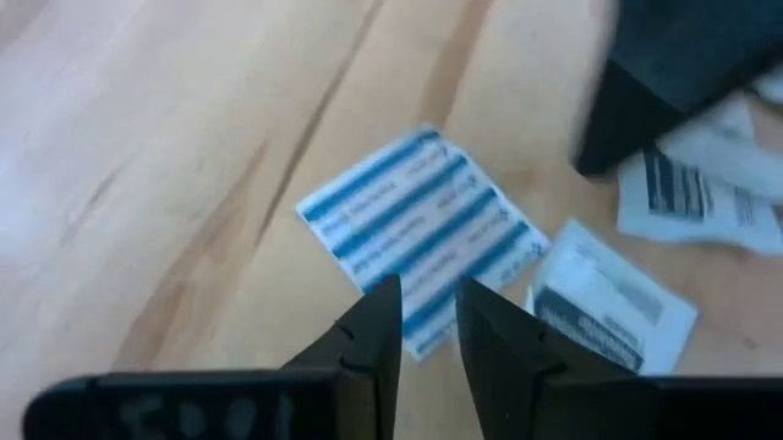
1. What about the white antiseptic packet at (x=593, y=297), within 0.1m of the jaw tips?
yes
2. Left or right of the claw is the striped strip at (x=355, y=242)?
left
3. What lateral and vertical jog brings the TCP onto the line toward the blue-striped strip at (x=319, y=209)?
0.04m left; 0.01m up
4. Tell me the along-axis distance from the gripper's tips to the striped strip at (x=355, y=242).
about 0.03m
